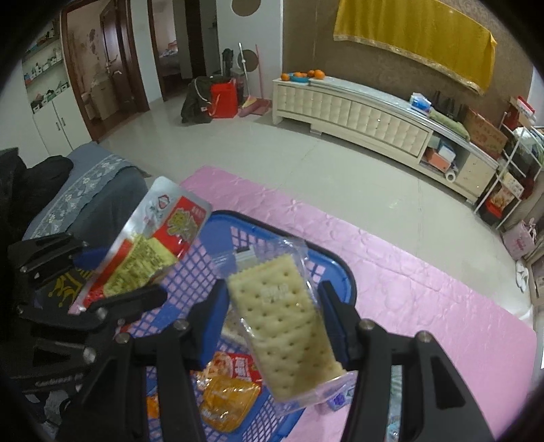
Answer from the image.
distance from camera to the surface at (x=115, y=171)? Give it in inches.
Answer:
Roughly 19.3 inches from the viewpoint.
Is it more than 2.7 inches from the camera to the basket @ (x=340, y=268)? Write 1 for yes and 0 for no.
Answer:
1
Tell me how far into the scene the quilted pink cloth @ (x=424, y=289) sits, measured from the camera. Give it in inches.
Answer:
Close to 10.8 inches.
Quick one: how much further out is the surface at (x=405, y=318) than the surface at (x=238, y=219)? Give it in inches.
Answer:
1.7 inches farther.
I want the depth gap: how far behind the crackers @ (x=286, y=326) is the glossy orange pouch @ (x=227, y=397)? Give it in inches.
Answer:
The glossy orange pouch @ (x=227, y=397) is farther by 3.3 inches.
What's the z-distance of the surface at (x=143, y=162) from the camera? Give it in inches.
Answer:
I'd say 48.1 inches.
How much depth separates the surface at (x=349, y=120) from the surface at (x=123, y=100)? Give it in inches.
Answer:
by 27.1 inches
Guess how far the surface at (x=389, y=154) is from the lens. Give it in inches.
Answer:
About 45.3 inches.
